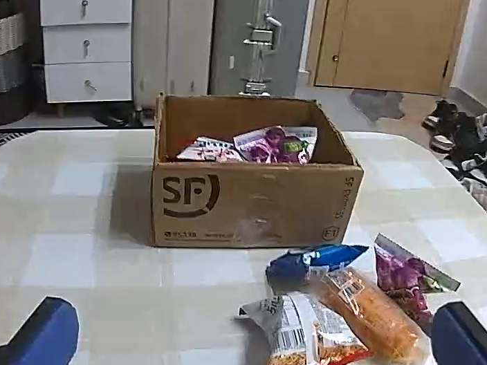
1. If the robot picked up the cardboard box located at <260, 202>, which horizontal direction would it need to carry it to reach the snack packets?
right
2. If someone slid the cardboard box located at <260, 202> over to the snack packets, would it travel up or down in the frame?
down
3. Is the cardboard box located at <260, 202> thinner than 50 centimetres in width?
yes
